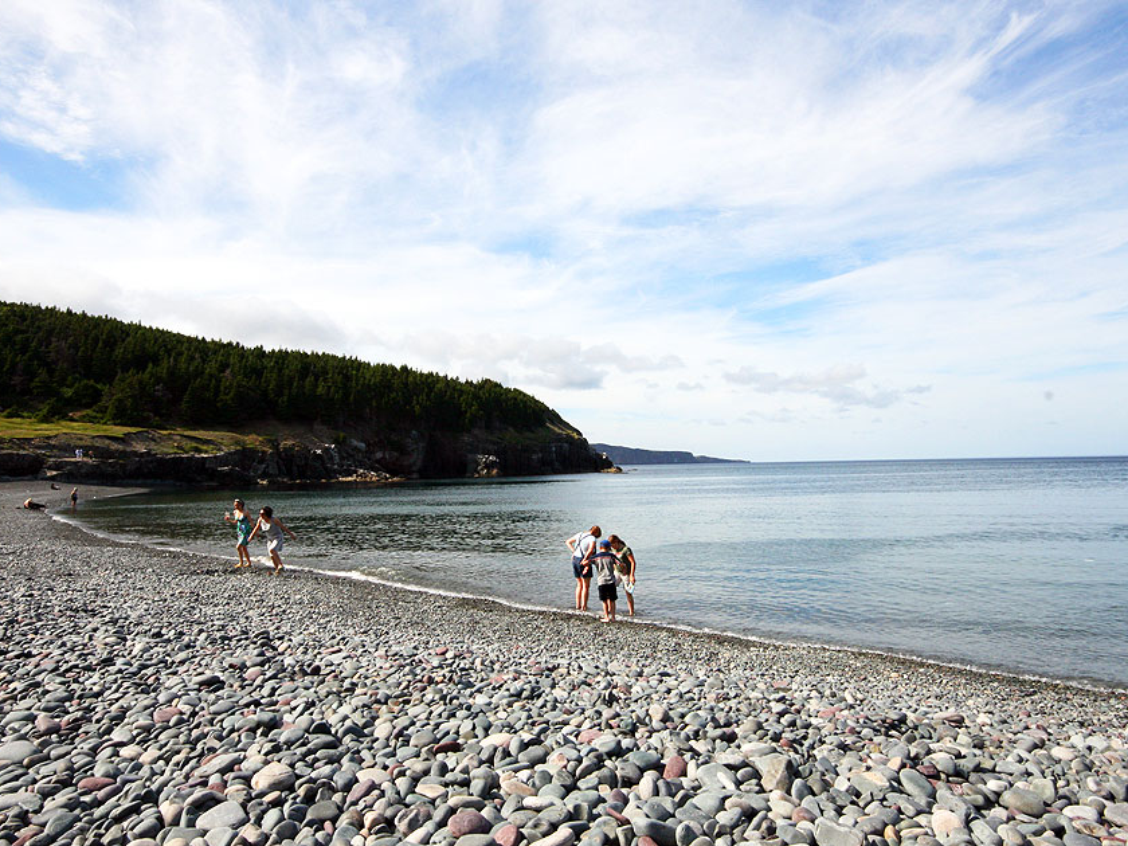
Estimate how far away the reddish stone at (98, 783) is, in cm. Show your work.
Opposite edges: (78, 788), (114, 779)
Real size: about 35.7 cm
Size in pixels = sqrt((114 - 78)^2 + (788 - 779)^2) = 37 px
Focal length: about 670 px
Distance = focal length * real size / size in pixels = 670 * 35.7 / 37 = 646.5 cm
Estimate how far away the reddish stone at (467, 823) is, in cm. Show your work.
Opposite edges: (447, 826), (489, 820)
Real size: about 36.0 cm
Size in pixels = sqrt((489 - 447)^2 + (826 - 820)^2) = 42 px
Distance = focal length * real size / size in pixels = 670 * 36.0 / 42 = 574.3 cm
